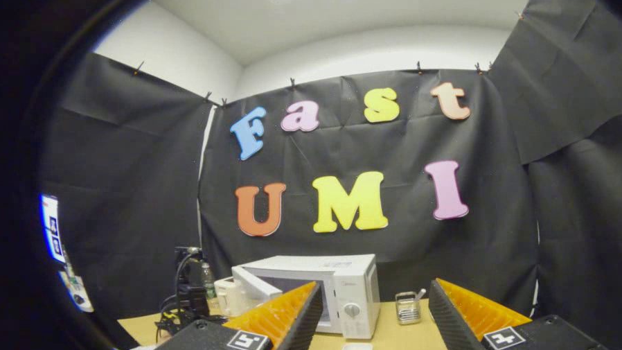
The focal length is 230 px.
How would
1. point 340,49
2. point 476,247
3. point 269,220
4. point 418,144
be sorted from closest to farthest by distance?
point 476,247 → point 418,144 → point 269,220 → point 340,49

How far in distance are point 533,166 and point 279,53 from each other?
2.541 metres

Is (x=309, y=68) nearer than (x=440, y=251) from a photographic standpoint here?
No

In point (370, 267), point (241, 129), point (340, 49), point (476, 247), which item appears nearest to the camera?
point (370, 267)

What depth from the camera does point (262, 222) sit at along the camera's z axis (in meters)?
1.135

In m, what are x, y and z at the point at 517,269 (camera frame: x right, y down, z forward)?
(0.887, 0.470, 0.572)

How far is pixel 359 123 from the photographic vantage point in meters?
1.156

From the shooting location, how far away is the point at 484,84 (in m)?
0.914

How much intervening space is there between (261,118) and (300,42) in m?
1.466

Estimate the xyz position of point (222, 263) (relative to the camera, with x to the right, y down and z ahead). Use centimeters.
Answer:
(-51.6, 51.7, 107.2)

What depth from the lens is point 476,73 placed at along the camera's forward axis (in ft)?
3.154

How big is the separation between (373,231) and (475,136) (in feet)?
2.422

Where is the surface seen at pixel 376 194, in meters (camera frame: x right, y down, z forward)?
(0.305, 0.102, 1.001)

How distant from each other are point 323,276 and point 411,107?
1041 millimetres

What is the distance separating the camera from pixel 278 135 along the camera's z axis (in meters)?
1.271

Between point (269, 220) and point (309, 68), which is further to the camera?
point (309, 68)

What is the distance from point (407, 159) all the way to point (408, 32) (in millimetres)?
1714

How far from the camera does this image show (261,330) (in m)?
0.082

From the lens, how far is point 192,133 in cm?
130.1

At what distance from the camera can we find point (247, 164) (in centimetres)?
127.9

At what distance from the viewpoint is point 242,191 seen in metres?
1.205

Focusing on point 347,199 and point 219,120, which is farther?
point 219,120

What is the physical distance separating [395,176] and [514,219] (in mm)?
627
